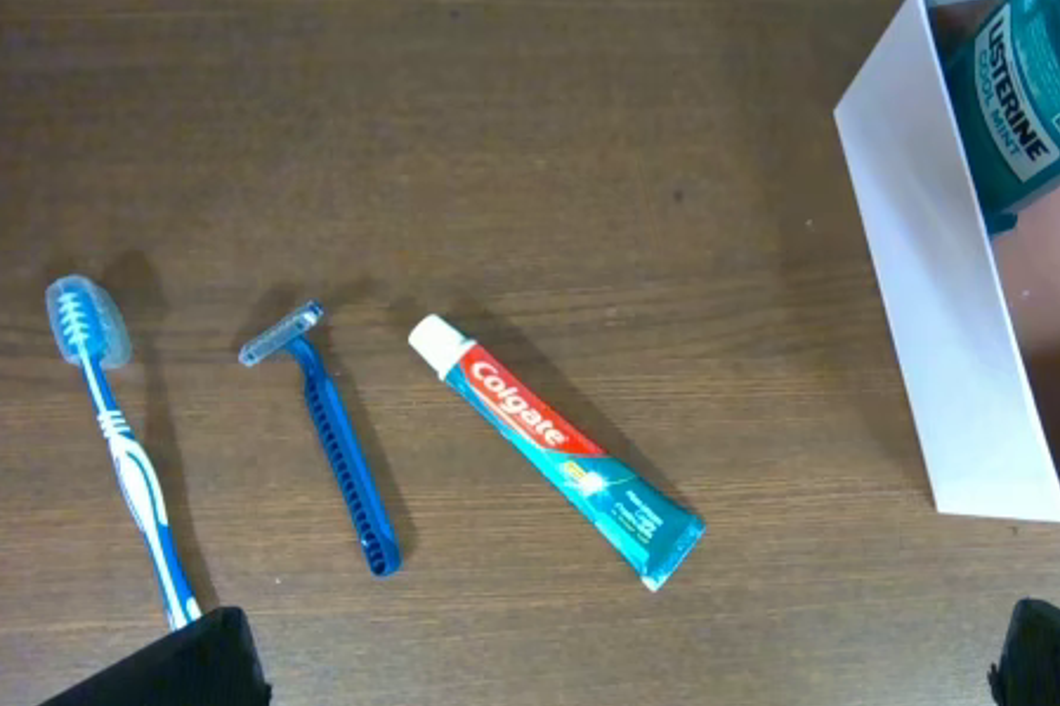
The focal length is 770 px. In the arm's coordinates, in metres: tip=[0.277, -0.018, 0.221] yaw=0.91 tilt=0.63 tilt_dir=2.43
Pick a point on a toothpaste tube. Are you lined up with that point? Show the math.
Toothpaste tube: at (648, 527)
Where the gripper would land if lowered straight down: (611, 548)
Error right in the image ≈ 0.015 m
Error up in the image ≈ 0.008 m
Image right, in the arm's axes = (cos(yaw), sin(yaw)) = (cos(0.91), sin(0.91)) = (0.614, 0.790)
Image up, in the arm's axes = (-sin(yaw), cos(yaw)) = (-0.790, 0.614)
Move = error right × image right + error up × image up = 0.015 × (0.614, 0.790) + 0.008 × (-0.790, 0.614) = (0.003, 0.017) m
New position = tip + move = (0.277, -0.018) + (0.003, 0.017) = (0.280, -0.001) m
Length of the move = √(0.003² + 0.017²) = 0.017 m
Lined up (within 0.02 m)? 0.017 < 0.02, so yes
